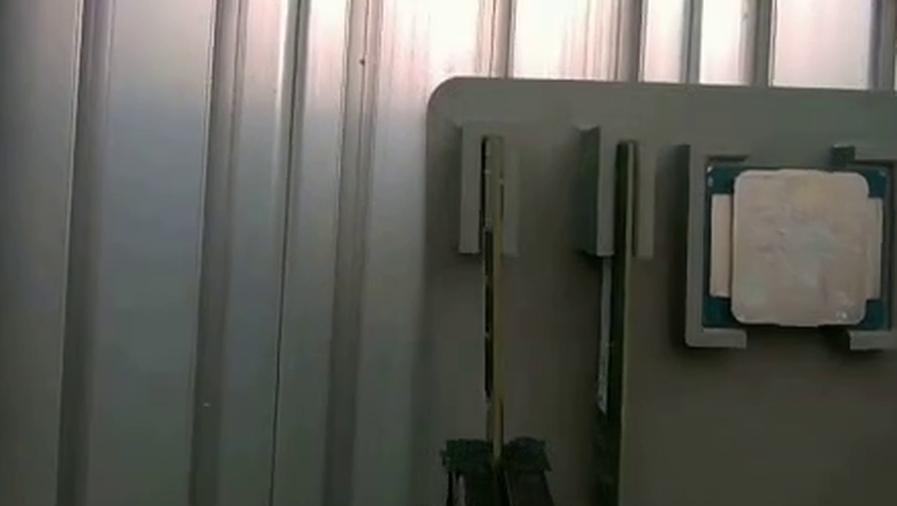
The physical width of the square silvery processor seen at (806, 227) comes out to 0.042 m.
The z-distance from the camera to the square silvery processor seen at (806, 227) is 0.224 m.
